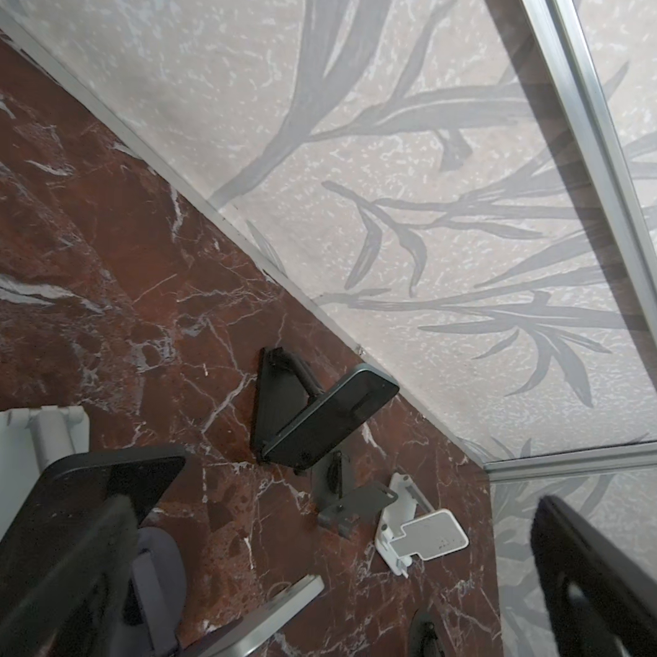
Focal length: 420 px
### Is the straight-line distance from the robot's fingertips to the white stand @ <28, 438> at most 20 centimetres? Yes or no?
no

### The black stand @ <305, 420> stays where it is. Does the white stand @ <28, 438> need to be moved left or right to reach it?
right

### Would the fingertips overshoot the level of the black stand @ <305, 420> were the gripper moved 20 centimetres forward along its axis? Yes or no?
no

